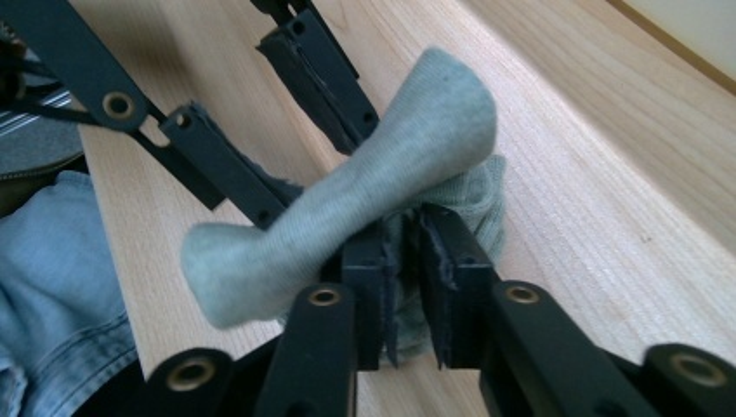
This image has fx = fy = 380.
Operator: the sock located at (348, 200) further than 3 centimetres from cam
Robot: Yes.
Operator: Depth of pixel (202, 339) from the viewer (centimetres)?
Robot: I'd say 12.5 centimetres.
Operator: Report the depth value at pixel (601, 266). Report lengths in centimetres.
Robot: Around 11.4 centimetres.
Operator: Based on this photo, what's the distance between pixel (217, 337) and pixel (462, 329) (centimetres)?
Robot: That's roughly 8.8 centimetres.
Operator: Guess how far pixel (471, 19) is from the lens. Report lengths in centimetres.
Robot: It's about 15.7 centimetres away.
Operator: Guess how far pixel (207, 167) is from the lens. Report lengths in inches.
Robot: I'd estimate 3.3 inches.
